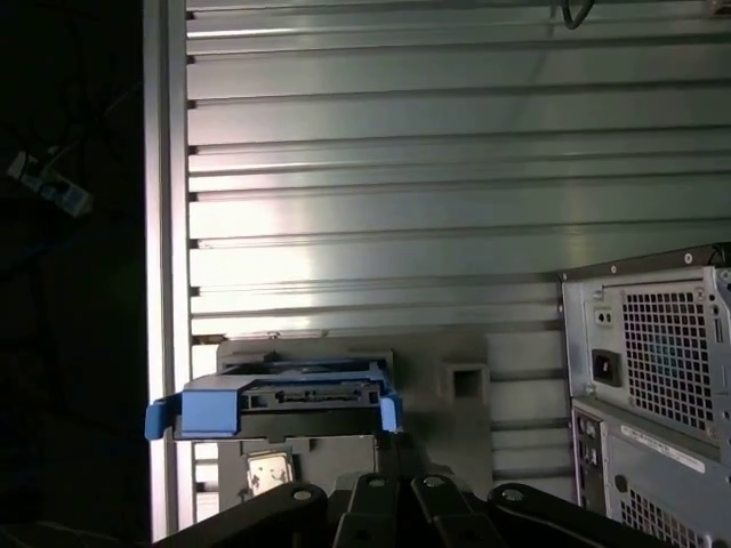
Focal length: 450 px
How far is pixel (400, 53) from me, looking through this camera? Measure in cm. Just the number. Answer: 38.4
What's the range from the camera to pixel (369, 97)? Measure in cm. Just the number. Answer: 38.2
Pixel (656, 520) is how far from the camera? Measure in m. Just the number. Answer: 0.258
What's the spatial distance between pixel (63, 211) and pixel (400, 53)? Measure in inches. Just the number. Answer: 46.0
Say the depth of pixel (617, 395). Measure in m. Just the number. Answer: 0.316
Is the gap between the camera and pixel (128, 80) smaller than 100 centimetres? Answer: No
